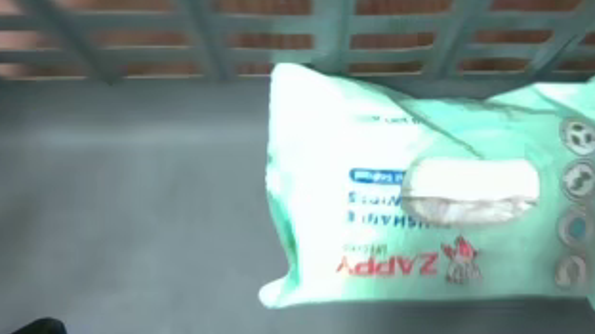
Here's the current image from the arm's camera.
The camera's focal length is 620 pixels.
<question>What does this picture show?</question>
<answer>A pale green Zappy wipes pack lies on a grey surface beside a slatted plastic wall, with a dark object at the bottom left edge.</answer>
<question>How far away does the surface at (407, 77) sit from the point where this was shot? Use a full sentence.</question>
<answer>Along the camera's viewing axis, the surface at (407, 77) is 217 mm out.</answer>
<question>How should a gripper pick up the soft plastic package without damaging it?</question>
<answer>Grip it gently around its body and avoid squeezing hard or pulling on the opening flap.</answer>
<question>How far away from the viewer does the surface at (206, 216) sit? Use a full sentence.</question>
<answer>The z-distance from the camera to the surface at (206, 216) is 225 mm.</answer>
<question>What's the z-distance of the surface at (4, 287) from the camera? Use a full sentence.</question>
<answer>In this image, the depth of the surface at (4, 287) is roughly 224 mm.</answer>
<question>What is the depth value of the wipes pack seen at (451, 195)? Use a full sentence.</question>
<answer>The distance from the camera to the wipes pack seen at (451, 195) comes out to 198 mm.</answer>
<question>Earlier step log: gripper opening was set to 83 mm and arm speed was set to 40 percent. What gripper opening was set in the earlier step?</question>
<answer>83 mm</answer>
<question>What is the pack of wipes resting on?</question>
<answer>The pack of wipes is resting on a plain grey surface.</answer>
